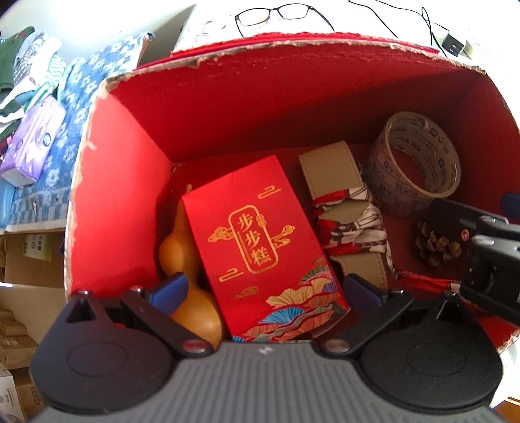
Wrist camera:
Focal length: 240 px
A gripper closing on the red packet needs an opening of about 80 mm.
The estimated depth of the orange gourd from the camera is 150 mm.
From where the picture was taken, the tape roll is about 199 mm away.
